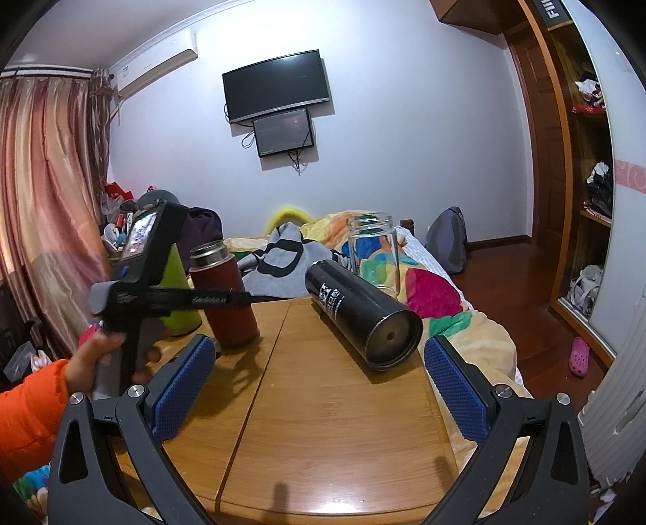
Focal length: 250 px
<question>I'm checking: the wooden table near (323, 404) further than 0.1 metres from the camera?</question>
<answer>yep</answer>
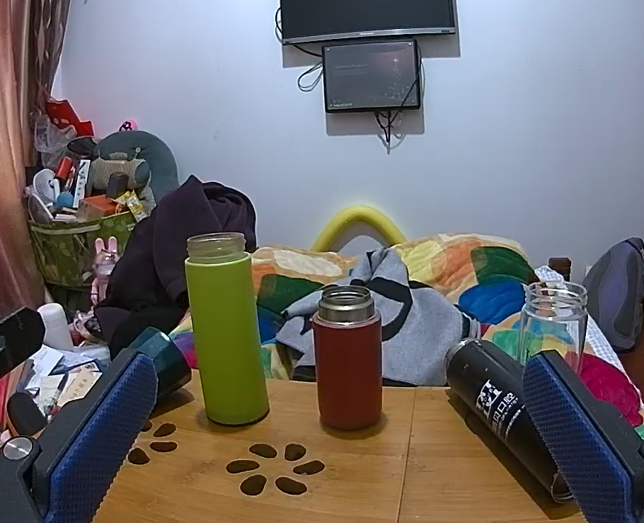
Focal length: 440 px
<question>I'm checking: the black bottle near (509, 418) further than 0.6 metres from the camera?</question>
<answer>nope</answer>
